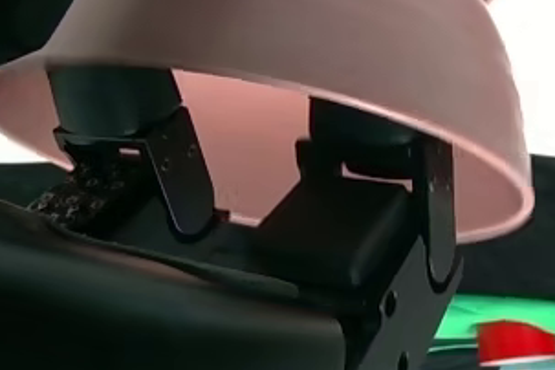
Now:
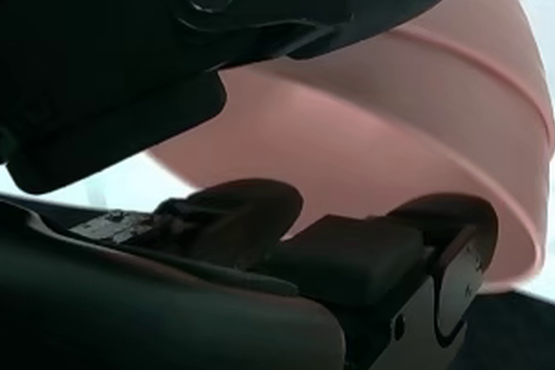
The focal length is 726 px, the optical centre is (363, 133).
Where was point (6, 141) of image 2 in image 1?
on the gripper
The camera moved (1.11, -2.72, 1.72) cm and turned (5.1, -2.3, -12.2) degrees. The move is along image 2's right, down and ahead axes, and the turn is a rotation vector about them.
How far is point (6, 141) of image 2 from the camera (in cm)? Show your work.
Match in image 1: it moves with the camera, so can't triangulate
Depth by eye: about 8.1 cm
